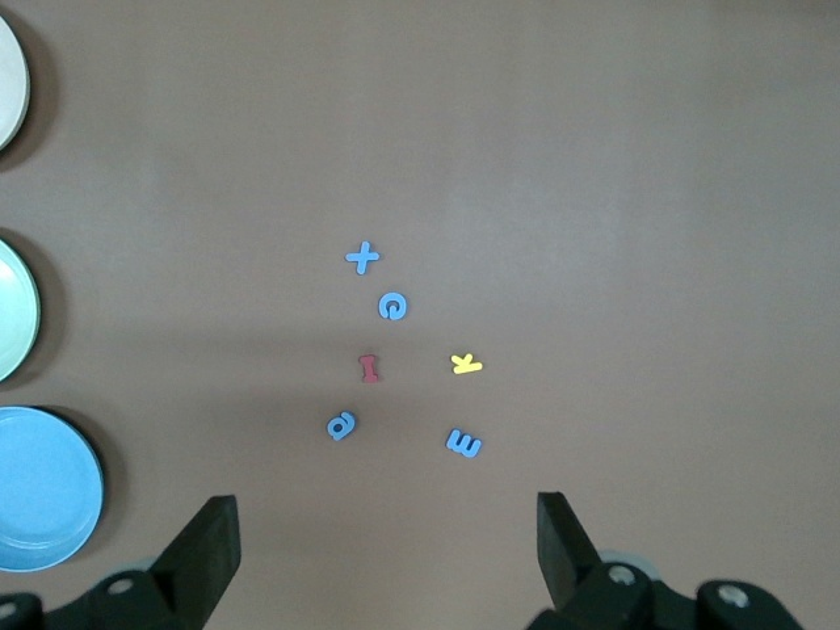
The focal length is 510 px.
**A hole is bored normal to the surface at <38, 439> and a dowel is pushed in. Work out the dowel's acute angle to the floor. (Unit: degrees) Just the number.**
89

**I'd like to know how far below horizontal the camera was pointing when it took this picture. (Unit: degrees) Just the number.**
86

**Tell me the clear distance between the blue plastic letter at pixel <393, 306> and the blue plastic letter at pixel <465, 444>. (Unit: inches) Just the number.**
5.7

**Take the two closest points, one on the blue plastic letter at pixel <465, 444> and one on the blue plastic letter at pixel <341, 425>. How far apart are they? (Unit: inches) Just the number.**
4.3

